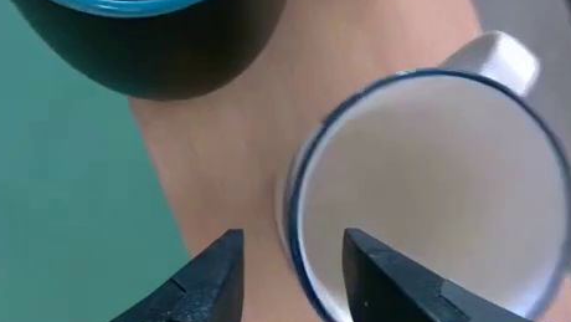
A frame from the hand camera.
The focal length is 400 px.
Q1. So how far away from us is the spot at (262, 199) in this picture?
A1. 0.214 m

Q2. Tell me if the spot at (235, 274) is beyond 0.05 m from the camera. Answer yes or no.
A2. Yes

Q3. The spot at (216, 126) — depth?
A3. 0.212 m

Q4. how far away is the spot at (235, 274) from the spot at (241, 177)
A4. 0.131 m

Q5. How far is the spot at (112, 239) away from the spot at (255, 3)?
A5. 0.288 m

